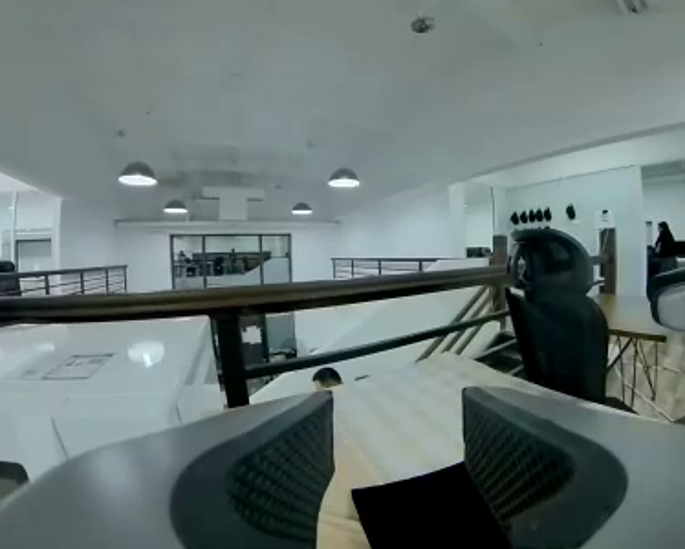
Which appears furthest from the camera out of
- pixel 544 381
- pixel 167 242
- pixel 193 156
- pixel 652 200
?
pixel 167 242

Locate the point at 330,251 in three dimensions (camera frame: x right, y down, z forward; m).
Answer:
(-0.313, -0.582, 7.095)

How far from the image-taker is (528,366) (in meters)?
0.77

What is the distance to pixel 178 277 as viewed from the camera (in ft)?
20.65

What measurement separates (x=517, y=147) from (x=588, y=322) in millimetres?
3090

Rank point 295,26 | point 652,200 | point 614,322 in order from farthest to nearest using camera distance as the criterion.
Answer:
point 652,200, point 295,26, point 614,322

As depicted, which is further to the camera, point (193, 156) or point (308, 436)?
point (193, 156)

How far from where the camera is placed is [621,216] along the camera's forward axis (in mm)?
2802

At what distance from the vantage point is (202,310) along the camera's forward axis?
67.5 centimetres

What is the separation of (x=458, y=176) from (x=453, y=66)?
4.755 feet

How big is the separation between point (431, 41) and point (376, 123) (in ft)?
5.62

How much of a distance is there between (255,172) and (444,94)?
3.97 m

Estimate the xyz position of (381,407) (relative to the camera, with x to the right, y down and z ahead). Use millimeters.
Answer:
(80, 298, 585)

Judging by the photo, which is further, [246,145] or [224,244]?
[224,244]

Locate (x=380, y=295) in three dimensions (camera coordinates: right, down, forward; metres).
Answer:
(0.118, 0.068, 0.873)

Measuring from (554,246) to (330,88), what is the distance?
3606 millimetres

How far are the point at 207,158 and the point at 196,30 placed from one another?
2.78 m

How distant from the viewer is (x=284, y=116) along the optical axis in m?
3.74

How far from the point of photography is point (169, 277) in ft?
20.31

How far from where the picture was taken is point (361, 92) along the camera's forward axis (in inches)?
127.97

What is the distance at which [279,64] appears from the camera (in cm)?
273.5

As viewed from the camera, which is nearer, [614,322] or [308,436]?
[308,436]

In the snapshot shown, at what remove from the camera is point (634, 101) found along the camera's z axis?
134.4 cm
